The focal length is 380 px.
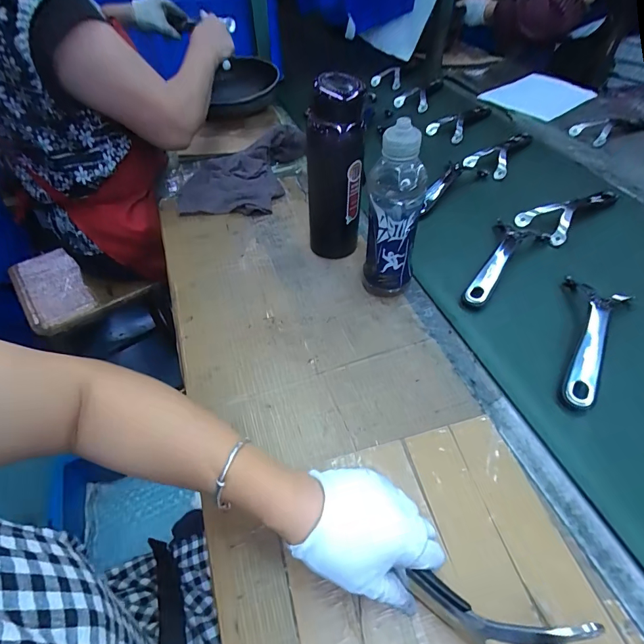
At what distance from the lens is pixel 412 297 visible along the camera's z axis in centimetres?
54.8

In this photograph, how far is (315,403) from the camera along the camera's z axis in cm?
44.5

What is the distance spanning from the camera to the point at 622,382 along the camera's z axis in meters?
0.443

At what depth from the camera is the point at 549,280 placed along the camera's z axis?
569 millimetres

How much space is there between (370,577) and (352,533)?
3.6 centimetres

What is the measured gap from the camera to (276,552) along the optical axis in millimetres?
348

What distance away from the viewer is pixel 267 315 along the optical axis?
0.534 m

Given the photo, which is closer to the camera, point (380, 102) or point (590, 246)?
point (590, 246)

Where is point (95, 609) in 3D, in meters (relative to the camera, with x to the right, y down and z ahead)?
(-0.123, 0.156, 0.208)

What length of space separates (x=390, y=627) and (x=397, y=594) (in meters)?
0.032

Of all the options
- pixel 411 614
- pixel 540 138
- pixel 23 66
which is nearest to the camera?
pixel 411 614

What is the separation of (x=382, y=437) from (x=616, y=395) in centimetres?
27.5

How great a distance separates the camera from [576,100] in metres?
1.126

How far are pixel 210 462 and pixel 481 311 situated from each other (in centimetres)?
40.1

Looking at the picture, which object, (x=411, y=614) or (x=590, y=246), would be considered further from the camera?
(x=590, y=246)

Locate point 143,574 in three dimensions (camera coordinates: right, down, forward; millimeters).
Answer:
(-196, 277, 422)

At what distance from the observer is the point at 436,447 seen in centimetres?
40.6

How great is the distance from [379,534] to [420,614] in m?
0.085

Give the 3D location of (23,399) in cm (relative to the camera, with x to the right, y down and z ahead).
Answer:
(-20.9, 5.4, 27.0)

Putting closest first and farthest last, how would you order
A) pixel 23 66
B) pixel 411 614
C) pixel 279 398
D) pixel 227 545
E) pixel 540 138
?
pixel 411 614, pixel 227 545, pixel 279 398, pixel 23 66, pixel 540 138

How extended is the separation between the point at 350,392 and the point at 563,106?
3.862 feet

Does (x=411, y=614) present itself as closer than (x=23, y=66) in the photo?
Yes

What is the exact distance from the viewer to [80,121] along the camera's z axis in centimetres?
62.4
